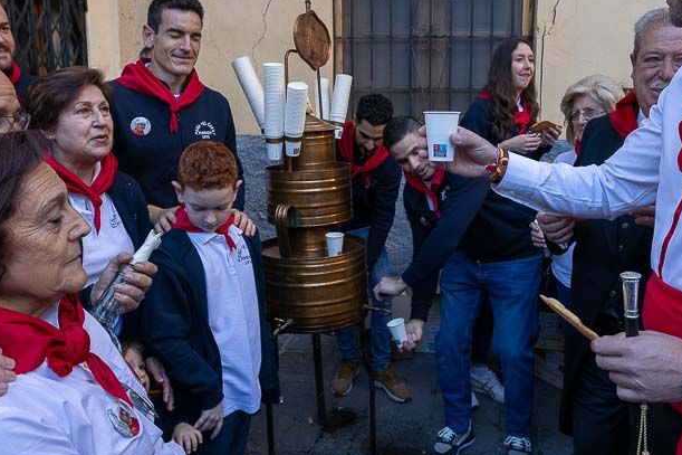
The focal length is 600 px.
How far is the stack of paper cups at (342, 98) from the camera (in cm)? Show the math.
Endpoints: (344, 74), (336, 123)
True size ≈ 29.1 cm
Size in the image = √((344 − 336)² + (123 − 74)²) = 50 px
Distance = focal length × true size ÷ size in the image = 600 × 29.1 ÷ 50 = 349.2 cm
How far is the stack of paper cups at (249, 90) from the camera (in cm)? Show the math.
Endpoints: (237, 57), (264, 124)
True size ≈ 36.8 cm
Size in the image = √((264 − 237)² + (124 − 57)²) = 72 px
Distance = focal length × true size ÷ size in the image = 600 × 36.8 ÷ 72 = 306.7 cm
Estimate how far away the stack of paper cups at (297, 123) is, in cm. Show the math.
Endpoints: (297, 81), (293, 156)
True size ≈ 36.2 cm
Size in the image = √((297 − 293)² + (156 − 81)²) = 75 px
Distance = focal length × true size ÷ size in the image = 600 × 36.2 ÷ 75 = 289.6 cm
